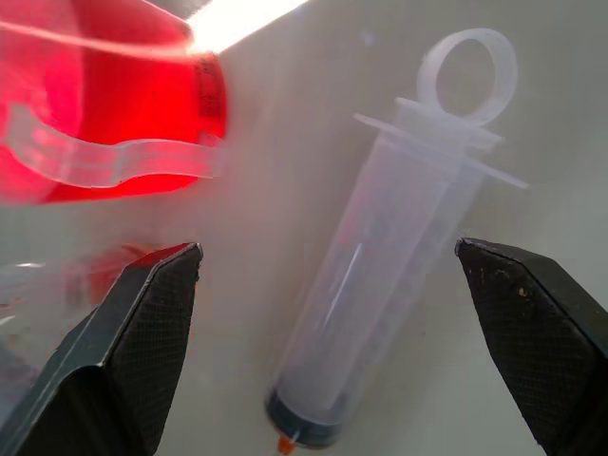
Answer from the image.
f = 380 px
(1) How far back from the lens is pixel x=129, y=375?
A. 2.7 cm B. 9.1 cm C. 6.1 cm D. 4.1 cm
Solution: C
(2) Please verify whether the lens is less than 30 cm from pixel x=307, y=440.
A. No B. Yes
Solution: B
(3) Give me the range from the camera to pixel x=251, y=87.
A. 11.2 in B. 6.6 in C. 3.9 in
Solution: B
